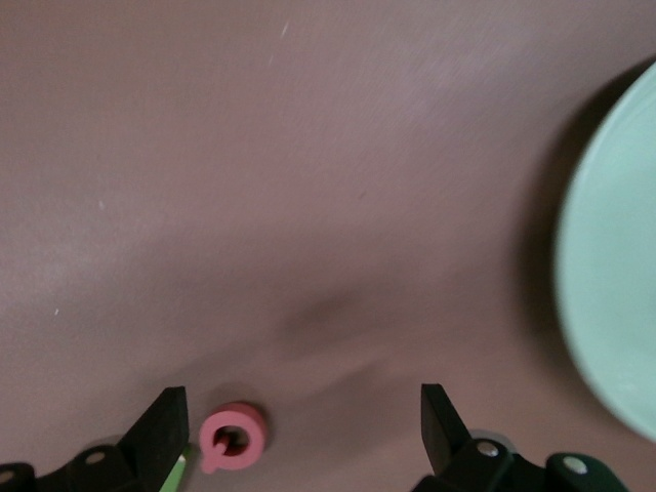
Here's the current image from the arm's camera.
### Not the pixel distance, the real one: how far is the spot at pixel (x=493, y=469) from the spot at pixel (x=457, y=233)? Answer in metres.
approximately 0.112 m

### How far is it from the spot at pixel (x=595, y=414) over to the spot at pixel (x=376, y=362)? Answer in metres.
approximately 0.117 m

### Determine whether the spot at pixel (x=595, y=414) is positioned at a distance of less than 0.1 m from the camera. Write 1 for yes and 0 for no.
0

### I want to know how far the spot at pixel (x=376, y=362) is from the camera. Answer in metres.
approximately 0.198 m

### Of the spot at pixel (x=282, y=447) and the spot at pixel (x=435, y=67), which one is farther from the camera?
the spot at pixel (x=282, y=447)

